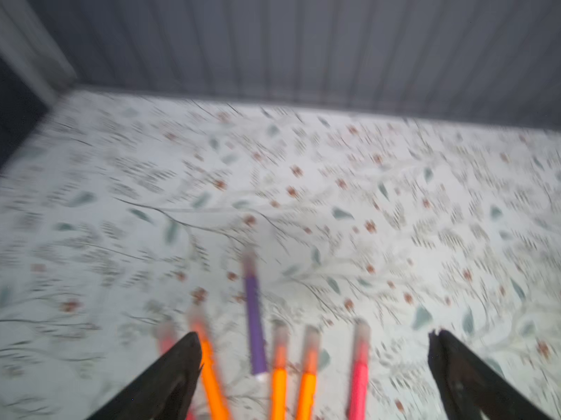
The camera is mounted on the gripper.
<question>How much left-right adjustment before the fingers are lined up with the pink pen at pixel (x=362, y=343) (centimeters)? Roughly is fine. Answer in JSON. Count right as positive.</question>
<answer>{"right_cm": 5}</answer>
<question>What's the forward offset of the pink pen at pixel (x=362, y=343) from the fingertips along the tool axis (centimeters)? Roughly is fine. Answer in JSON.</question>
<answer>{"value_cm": 11}</answer>
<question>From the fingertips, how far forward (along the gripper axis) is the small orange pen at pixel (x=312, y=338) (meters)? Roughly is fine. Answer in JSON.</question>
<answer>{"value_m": 0.11}</answer>
